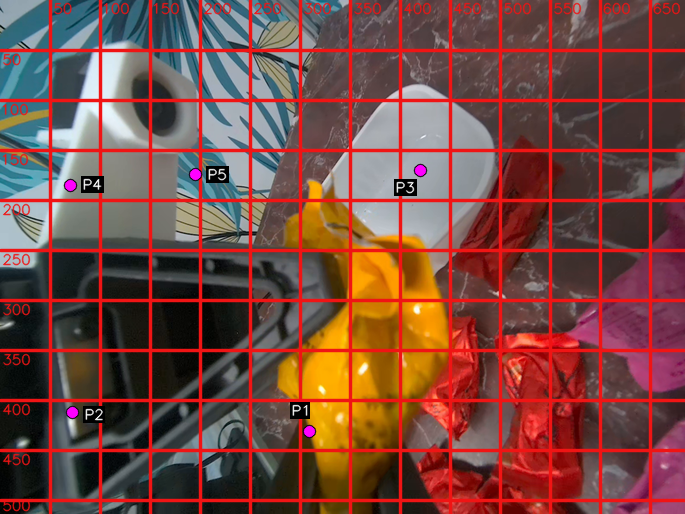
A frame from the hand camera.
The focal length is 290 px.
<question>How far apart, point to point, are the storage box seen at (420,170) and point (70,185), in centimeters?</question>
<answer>30.5 cm</answer>
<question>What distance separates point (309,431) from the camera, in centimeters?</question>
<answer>6.7 cm</answer>
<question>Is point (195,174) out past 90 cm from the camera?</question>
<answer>no</answer>
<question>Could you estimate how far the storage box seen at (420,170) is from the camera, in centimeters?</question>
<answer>33.2 cm</answer>
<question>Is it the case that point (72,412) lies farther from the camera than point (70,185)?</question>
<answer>no</answer>
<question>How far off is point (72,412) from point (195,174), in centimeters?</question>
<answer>56.6 cm</answer>
